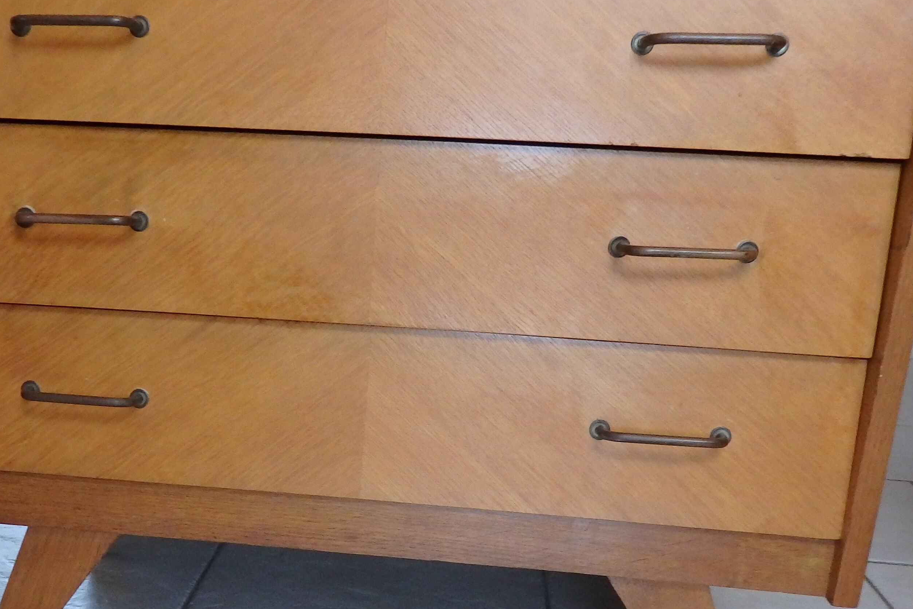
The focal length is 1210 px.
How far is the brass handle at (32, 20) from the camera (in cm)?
95.6
